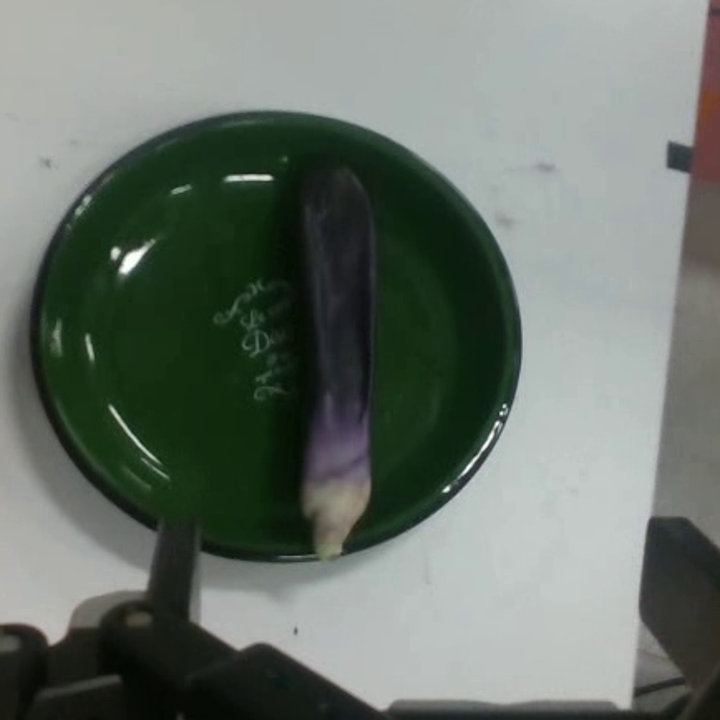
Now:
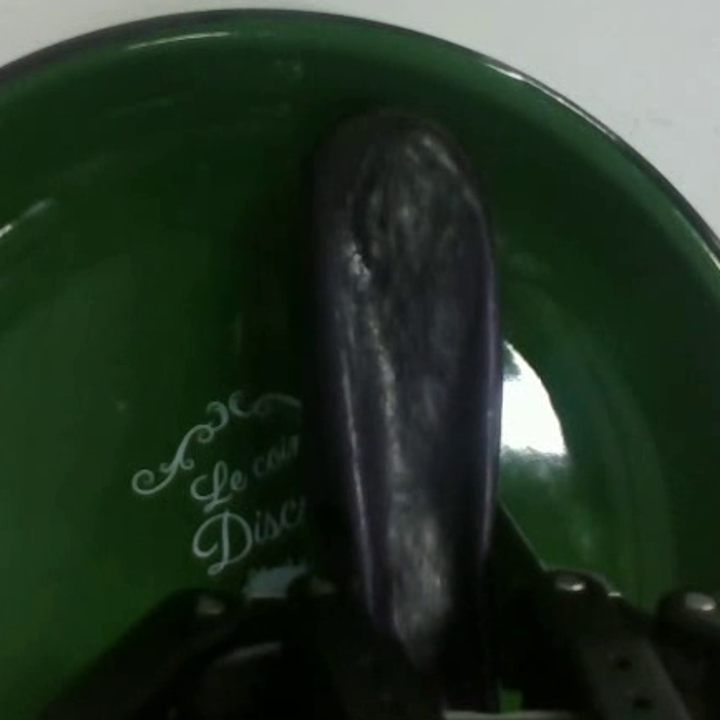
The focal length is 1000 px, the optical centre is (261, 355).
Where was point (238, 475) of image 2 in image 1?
[261, 314]
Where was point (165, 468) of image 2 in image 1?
[228, 312]
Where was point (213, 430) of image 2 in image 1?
[249, 296]
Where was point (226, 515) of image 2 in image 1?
[257, 331]
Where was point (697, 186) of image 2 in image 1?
[472, 189]
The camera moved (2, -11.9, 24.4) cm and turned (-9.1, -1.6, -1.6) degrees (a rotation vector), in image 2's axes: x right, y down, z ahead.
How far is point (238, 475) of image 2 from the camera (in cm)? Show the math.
Match in image 1: (261, 314)
Lens distortion: small
Without the rotation = (261, 314) rotated by (9.1, 1.6, 1.6) degrees = (293, 153)
Disparity in y = 153 - 475 = -322 px
Pixels from centre = 153 - 355 = -202 px
Depth = (focal length · move down - pixels from centre · move ahead) / disparity = (1000 · (-11.9) - (-202) · 24.4) / (-322) = (-11900 - (-4928.8)) / (-322) = -6971.2 / (-322) = 21.6 cm
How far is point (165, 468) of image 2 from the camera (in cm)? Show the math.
Match in image 1: (228, 312)
Lens distortion: small
Without the rotation = (228, 312) rotated by (9.1, 1.6, 1.6) degrees = (259, 150)
Disparity in y = 150 - 468 = -318 px
Pixels from centre = 150 - 355 = -205 px
Depth = (focal length · move down - pixels from centre · move ahead) / disparity = (1000 · (-11.9) - (-205) · 24.4) / (-318) = (-11900 - (-5002)) / (-318) = -6898 / (-318) = 21.7 cm
